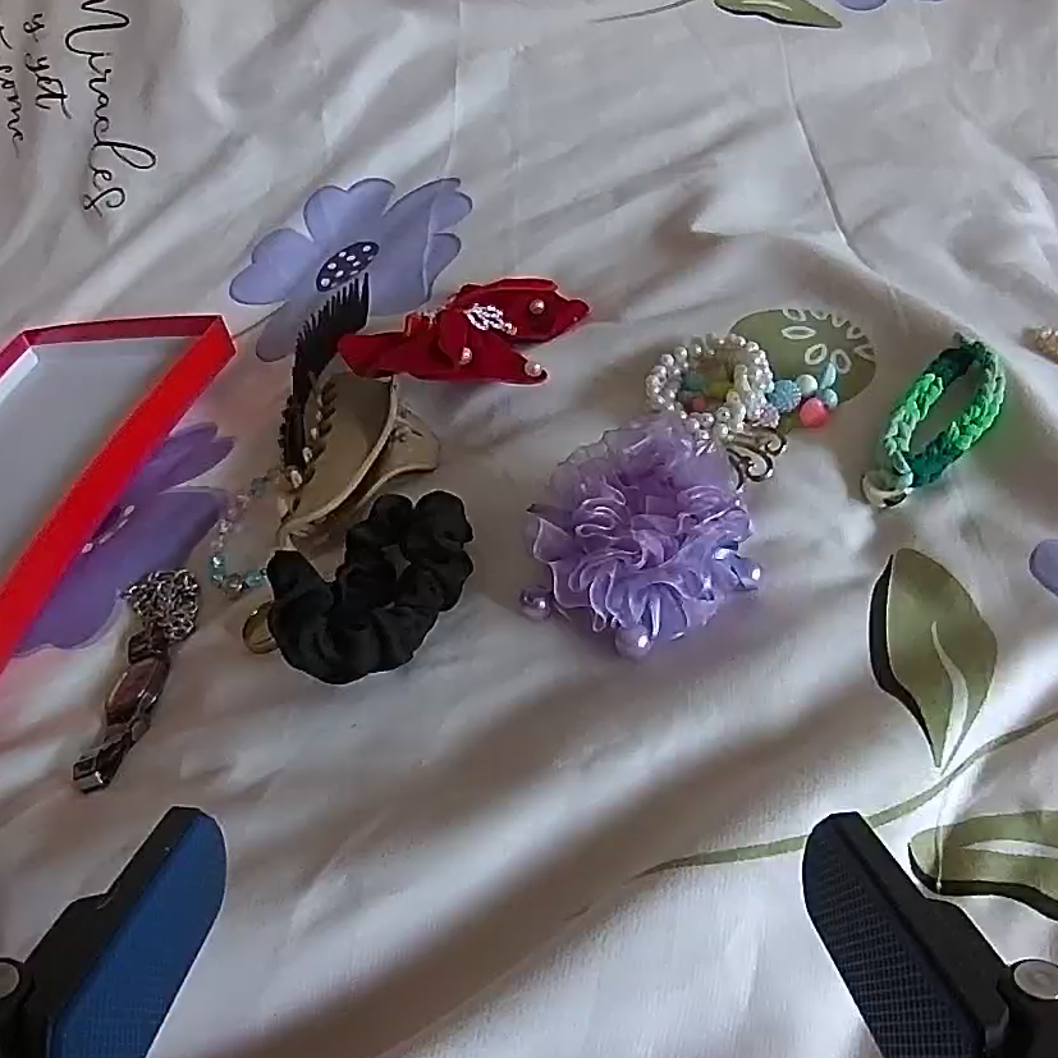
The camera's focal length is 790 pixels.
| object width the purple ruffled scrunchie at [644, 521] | 8.1 centimetres |
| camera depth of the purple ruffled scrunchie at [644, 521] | 24.6 centimetres |
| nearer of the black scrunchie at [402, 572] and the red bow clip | the black scrunchie |
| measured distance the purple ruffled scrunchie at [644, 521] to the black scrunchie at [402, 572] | 8.5 centimetres |
